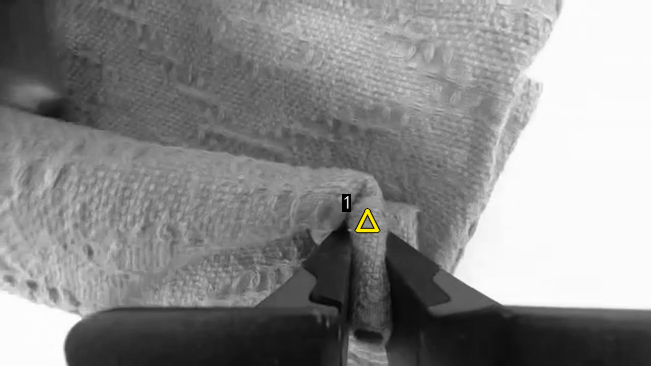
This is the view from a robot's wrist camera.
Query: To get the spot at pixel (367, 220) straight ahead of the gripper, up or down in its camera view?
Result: up
